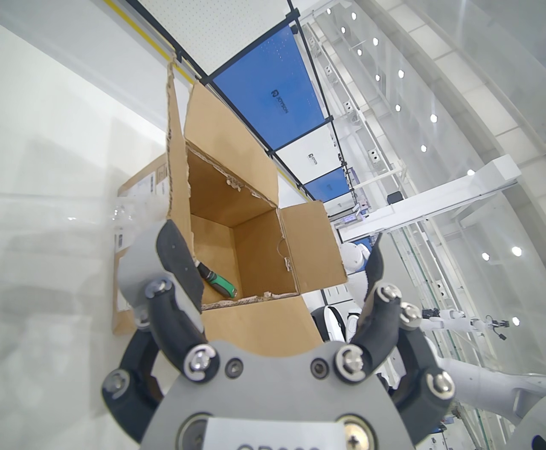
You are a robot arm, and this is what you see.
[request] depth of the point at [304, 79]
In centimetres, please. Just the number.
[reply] 228.3
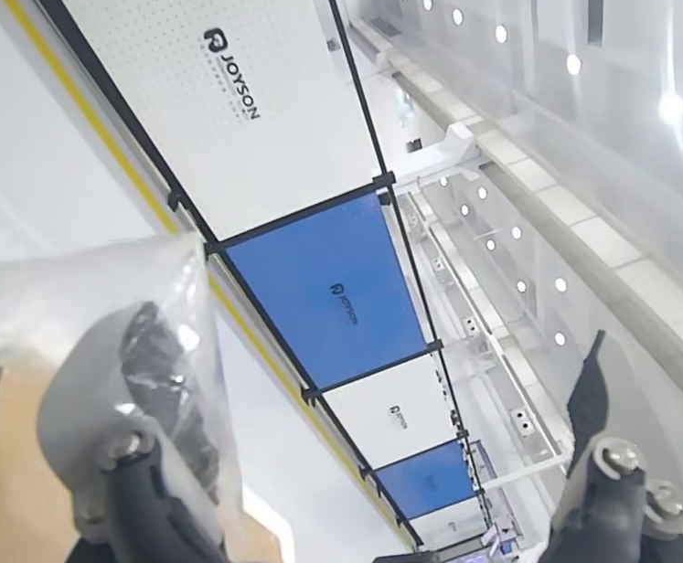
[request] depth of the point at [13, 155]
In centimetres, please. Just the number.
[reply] 146.7
